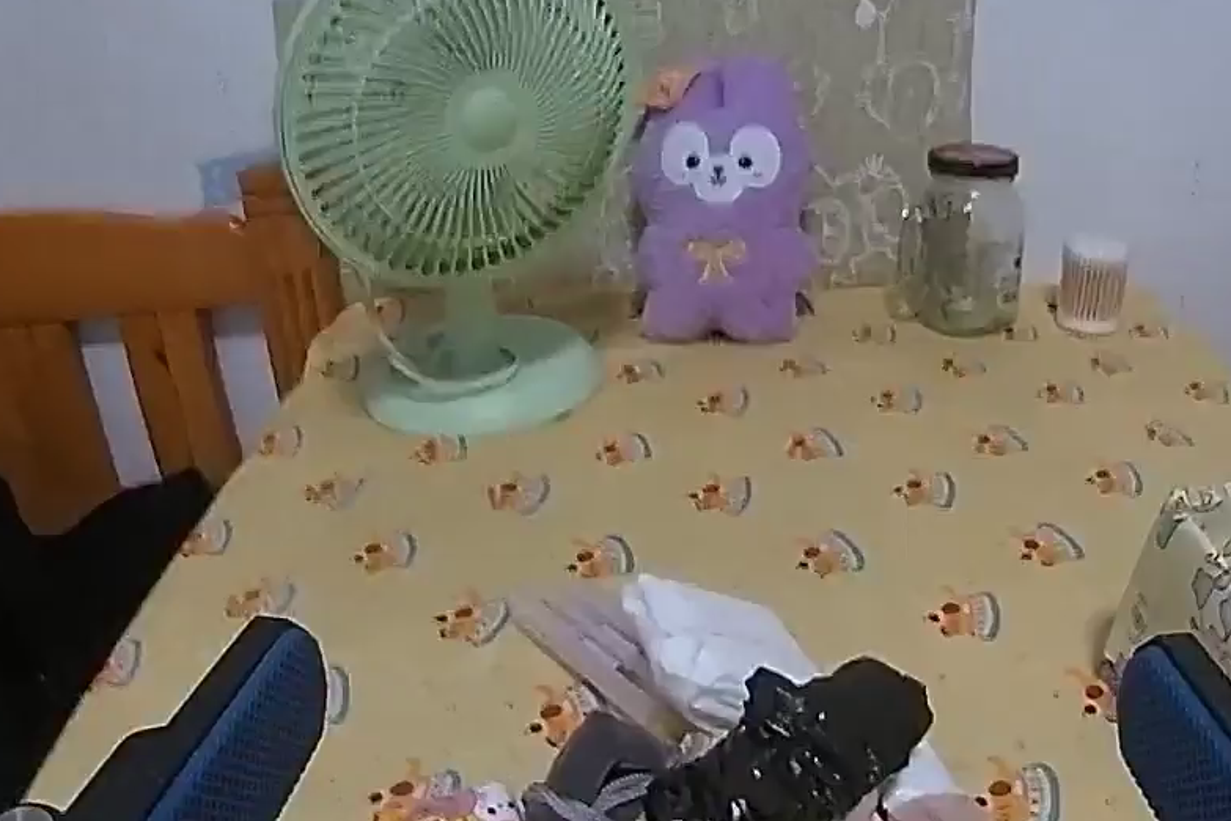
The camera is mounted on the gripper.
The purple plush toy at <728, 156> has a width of 12.7 cm.
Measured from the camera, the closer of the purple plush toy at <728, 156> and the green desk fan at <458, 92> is the green desk fan.
